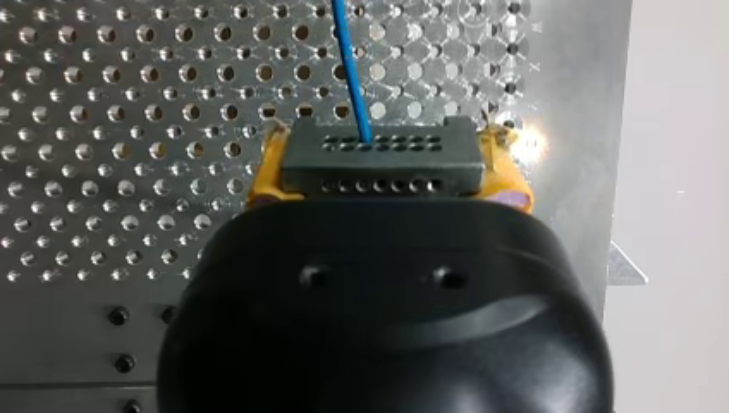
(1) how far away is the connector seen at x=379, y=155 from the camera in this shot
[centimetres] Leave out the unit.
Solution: 12.4
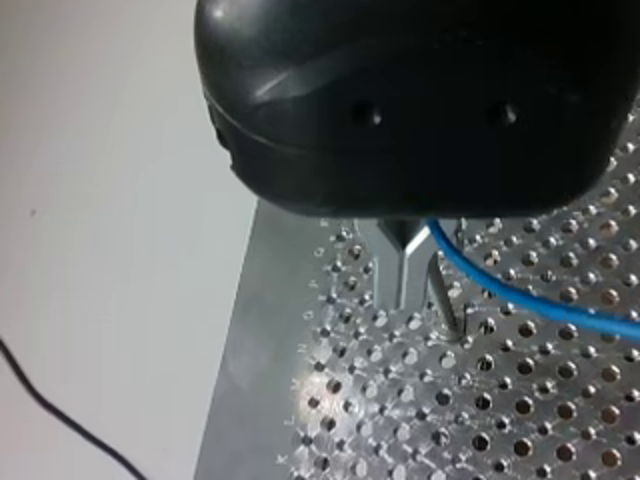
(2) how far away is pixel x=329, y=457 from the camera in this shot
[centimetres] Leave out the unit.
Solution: 31.9
